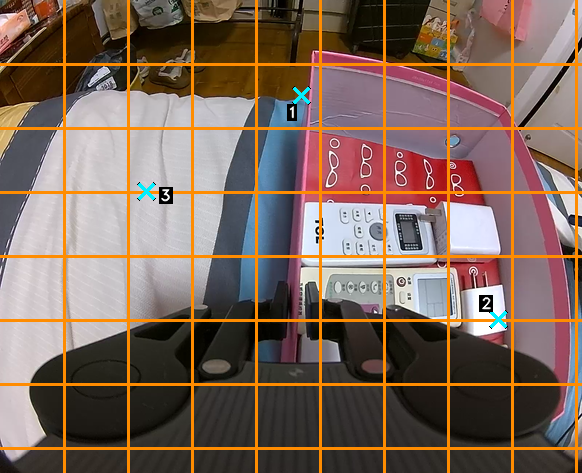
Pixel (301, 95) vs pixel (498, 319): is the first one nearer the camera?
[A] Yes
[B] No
[B] No
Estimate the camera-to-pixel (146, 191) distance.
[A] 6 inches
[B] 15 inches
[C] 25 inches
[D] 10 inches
[D] 10 inches
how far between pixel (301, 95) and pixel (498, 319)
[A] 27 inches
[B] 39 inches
[B] 39 inches
